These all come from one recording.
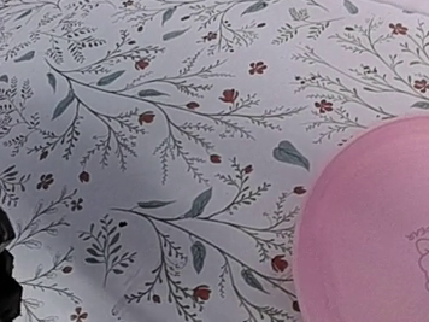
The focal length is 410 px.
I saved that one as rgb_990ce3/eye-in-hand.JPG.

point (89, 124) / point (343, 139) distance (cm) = 22.2
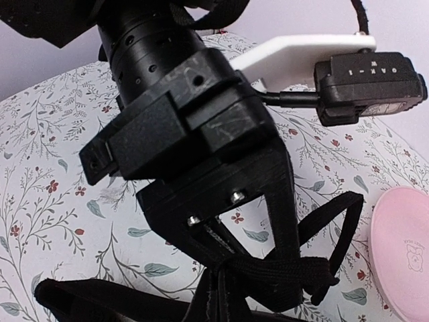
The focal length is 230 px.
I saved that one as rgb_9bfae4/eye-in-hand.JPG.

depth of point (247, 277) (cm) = 9.1
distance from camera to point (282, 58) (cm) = 8.5
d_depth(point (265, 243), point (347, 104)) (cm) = 14.0
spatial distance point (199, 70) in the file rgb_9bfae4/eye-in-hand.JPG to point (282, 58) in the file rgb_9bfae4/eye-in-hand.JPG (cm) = 4.4
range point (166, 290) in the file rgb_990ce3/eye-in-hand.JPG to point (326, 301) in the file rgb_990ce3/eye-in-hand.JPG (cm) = 10.3
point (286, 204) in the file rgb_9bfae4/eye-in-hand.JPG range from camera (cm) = 8.1
